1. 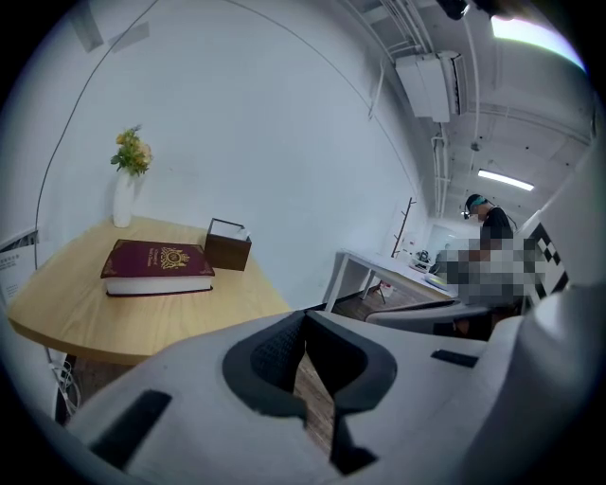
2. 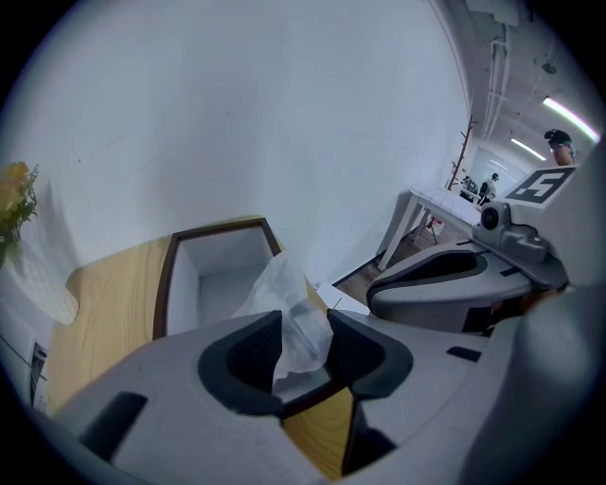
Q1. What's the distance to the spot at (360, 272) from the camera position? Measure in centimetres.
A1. 110.7 cm

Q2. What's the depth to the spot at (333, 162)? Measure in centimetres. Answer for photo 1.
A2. 94.7 cm

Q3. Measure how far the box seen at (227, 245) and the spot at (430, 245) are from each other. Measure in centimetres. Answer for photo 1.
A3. 663.9 cm

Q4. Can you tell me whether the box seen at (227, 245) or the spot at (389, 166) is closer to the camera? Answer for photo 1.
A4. the box seen at (227, 245)

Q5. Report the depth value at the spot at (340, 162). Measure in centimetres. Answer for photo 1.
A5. 98.7 cm

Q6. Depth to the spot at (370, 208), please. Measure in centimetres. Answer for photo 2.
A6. 68.0 cm

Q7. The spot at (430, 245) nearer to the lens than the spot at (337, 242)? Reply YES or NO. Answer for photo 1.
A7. NO

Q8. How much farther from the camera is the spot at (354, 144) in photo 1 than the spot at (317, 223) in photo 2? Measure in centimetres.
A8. 48.0 cm

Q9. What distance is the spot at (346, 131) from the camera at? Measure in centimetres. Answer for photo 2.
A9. 36.7 cm

